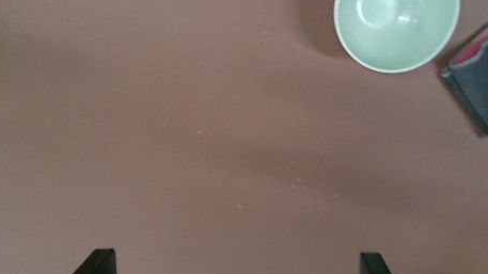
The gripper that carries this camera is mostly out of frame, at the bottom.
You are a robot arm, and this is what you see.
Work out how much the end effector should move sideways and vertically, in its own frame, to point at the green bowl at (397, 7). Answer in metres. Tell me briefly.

It's 0.148 meters right and 0.136 meters up.

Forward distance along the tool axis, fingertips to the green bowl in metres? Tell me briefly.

0.282 meters from the fingertips.

